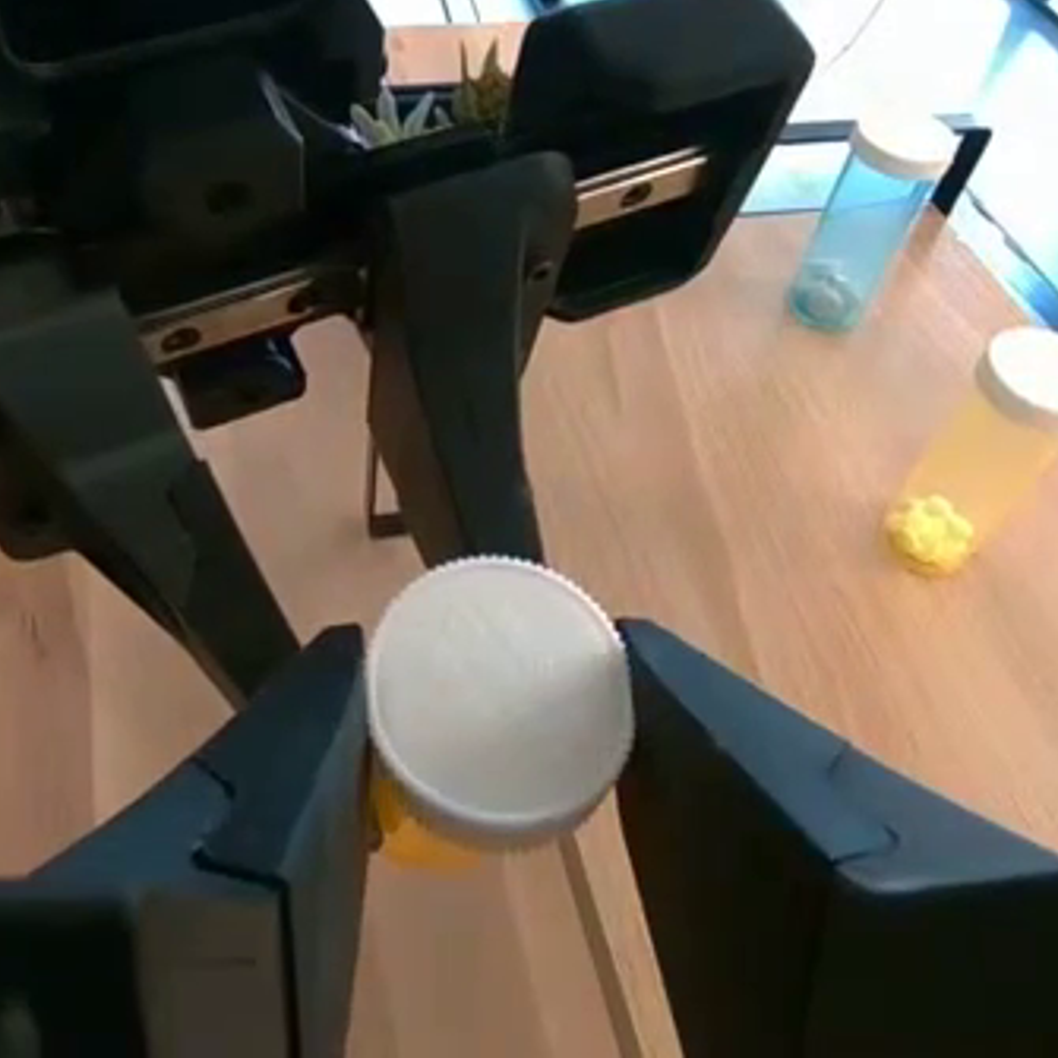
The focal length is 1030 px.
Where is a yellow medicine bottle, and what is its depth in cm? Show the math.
Pixel: (1043, 396)
Opposite edges: (955, 415), (1031, 487)
Span in the image = sqrt((1031 - 955)^2 + (487 - 415)^2) = 105 px
True span: about 2.3 cm
Distance from the camera = focal length * true span / span in the image = 1030 * 2.3 / 105 = 22.6 cm
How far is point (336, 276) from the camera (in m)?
0.16
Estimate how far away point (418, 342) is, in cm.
14.9
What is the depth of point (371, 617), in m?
0.41
